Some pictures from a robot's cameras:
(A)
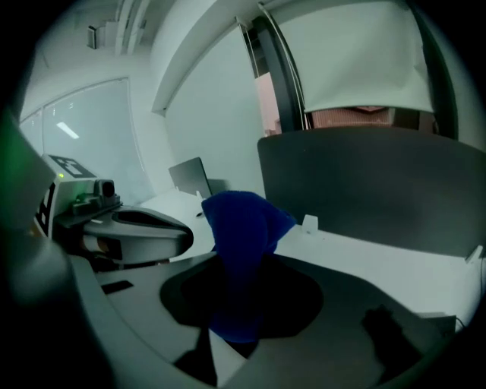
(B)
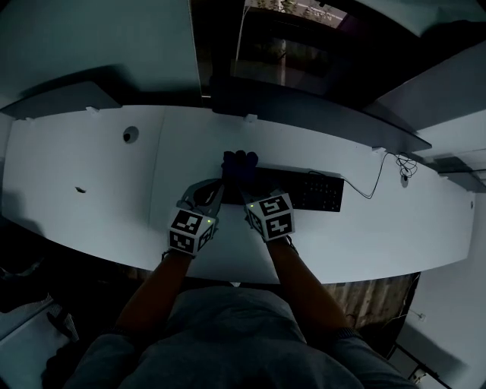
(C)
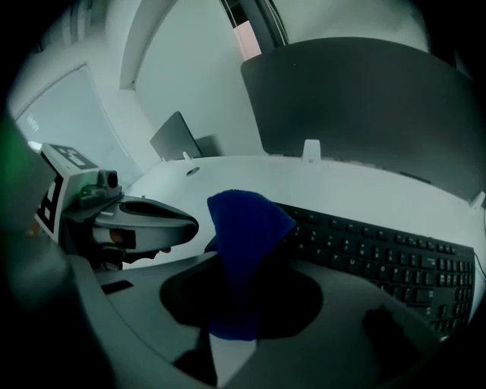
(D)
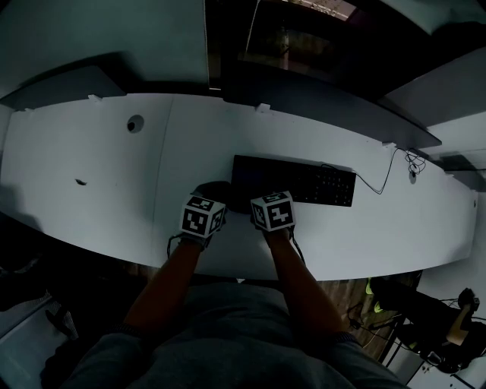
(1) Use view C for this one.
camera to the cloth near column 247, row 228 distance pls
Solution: Somewhere near 7.8cm.
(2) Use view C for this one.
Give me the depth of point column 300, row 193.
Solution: Its depth is about 20.0cm.
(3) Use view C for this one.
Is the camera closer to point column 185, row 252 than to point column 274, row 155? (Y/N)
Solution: Y.
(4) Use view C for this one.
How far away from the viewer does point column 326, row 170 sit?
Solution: Around 21.7cm.
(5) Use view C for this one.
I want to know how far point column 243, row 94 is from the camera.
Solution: Point column 243, row 94 sits about 37.3cm away.
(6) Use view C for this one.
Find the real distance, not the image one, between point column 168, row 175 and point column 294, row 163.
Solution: It's about 65.1cm.
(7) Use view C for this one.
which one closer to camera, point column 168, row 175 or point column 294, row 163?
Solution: Point column 294, row 163.
